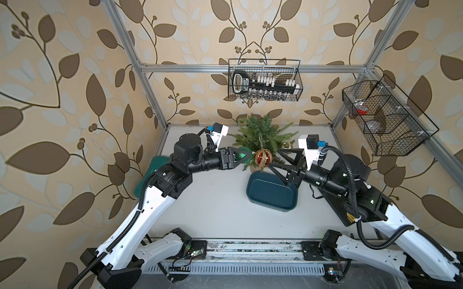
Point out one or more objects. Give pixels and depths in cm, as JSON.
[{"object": "black socket set holder", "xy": [265, 87], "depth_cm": 84.9}, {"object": "red item in basket", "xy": [361, 112], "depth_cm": 83.7}, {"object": "aluminium base rail", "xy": [236, 250], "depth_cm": 76.4}]
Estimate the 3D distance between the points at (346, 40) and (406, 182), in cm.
68.9
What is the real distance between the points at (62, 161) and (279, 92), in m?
0.877
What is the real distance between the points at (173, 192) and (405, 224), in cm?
55.6
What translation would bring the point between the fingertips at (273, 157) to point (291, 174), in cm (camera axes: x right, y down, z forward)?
3.3, 3.7, -8.2
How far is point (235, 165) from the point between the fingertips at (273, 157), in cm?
11.9
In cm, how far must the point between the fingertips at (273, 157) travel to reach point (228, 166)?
14.0
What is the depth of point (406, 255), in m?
0.489
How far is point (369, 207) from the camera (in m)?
0.409
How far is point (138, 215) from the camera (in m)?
0.410
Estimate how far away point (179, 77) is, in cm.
100.2
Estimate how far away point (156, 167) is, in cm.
96.8
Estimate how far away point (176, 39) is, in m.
0.848
